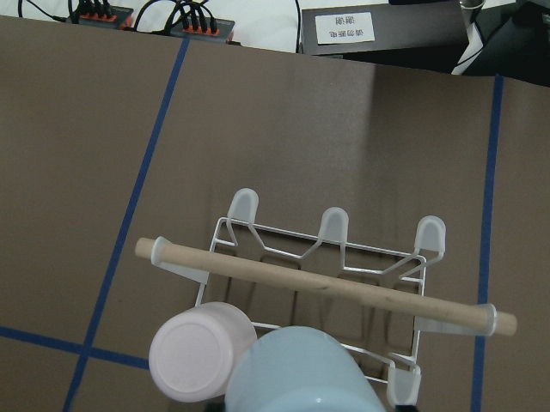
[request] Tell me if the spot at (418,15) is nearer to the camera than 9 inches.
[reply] No
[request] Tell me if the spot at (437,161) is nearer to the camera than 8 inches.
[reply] No
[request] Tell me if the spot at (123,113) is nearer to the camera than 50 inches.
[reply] Yes
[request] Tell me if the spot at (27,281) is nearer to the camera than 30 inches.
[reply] Yes
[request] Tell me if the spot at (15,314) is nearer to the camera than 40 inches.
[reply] Yes
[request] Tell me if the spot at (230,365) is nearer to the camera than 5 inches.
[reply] No
